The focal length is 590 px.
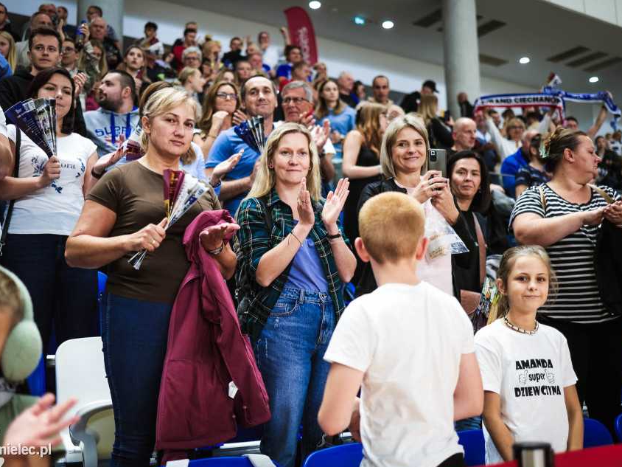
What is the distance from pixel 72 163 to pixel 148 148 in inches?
37.9

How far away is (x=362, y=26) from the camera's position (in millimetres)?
12166

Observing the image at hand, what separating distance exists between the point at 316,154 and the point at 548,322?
4.33ft

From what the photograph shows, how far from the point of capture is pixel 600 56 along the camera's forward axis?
43.0 ft

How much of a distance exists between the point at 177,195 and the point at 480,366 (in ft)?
3.96

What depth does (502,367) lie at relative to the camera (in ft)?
6.99

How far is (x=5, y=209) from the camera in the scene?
113 inches

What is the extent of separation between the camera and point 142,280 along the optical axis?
1.96 m

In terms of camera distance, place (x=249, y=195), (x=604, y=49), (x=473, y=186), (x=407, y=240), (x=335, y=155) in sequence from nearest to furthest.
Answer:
(x=407, y=240), (x=249, y=195), (x=473, y=186), (x=335, y=155), (x=604, y=49)

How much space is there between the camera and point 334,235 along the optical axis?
231 cm

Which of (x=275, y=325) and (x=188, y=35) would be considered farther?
(x=188, y=35)

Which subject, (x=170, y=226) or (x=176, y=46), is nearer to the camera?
(x=170, y=226)

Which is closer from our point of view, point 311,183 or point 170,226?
point 170,226

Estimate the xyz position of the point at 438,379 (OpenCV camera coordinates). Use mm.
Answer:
(310, 354, 1433)

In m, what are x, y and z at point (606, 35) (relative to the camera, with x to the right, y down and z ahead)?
(5.95, -3.99, 11.89)

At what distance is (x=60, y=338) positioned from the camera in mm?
2699

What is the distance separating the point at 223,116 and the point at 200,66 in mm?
3537

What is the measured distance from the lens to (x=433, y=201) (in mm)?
2647

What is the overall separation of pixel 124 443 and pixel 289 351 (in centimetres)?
64

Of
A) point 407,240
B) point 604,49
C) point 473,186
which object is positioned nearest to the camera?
point 407,240

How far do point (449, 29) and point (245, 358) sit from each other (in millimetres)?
9036

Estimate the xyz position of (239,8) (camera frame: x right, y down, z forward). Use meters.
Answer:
(-1.39, -4.35, 11.31)

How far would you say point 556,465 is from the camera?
122 cm
